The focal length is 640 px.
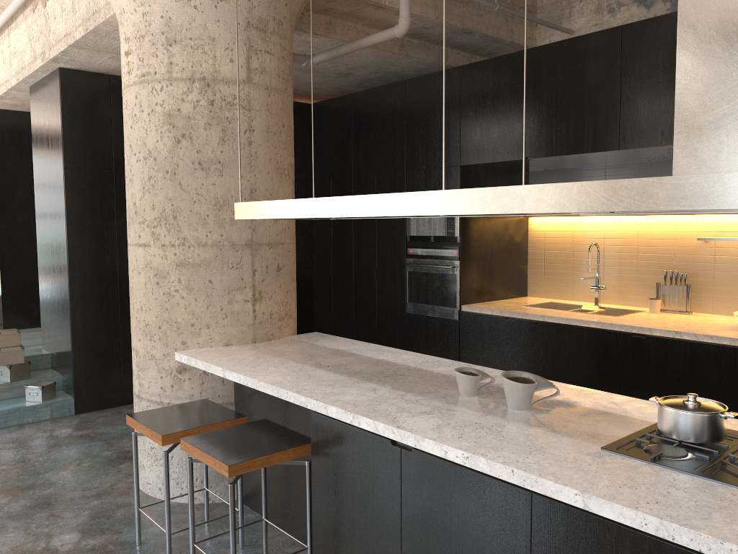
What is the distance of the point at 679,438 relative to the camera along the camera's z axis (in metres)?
2.05

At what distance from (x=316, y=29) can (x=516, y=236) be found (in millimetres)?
2646

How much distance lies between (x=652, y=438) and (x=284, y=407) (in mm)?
1916

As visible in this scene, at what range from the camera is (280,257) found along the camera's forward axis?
402cm

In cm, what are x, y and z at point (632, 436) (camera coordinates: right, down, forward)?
(88, 53, 214)

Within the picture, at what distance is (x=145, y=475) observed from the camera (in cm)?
399

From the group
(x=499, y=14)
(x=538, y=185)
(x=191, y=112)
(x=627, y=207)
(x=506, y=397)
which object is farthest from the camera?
(x=499, y=14)

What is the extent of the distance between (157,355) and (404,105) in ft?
11.2

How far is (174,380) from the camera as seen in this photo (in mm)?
3811

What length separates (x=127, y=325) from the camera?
594 cm

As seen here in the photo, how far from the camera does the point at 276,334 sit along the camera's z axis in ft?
13.2

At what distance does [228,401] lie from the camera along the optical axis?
384cm

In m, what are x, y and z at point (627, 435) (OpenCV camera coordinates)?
(0.88, 0.54, 2.17)

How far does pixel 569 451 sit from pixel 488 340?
3.41 metres

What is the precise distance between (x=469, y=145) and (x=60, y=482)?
4.00m

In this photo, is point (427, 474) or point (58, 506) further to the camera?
point (58, 506)

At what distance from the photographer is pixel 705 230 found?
5.01m

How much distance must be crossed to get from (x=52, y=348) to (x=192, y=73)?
3680 mm

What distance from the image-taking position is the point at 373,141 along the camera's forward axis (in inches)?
251

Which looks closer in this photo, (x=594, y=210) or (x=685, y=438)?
(x=594, y=210)

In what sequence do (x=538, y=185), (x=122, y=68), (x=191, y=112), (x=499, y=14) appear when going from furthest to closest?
(x=499, y=14) > (x=122, y=68) > (x=191, y=112) > (x=538, y=185)

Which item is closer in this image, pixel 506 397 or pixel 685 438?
pixel 685 438

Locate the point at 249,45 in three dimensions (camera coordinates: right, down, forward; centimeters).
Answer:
(-70, -136, 376)
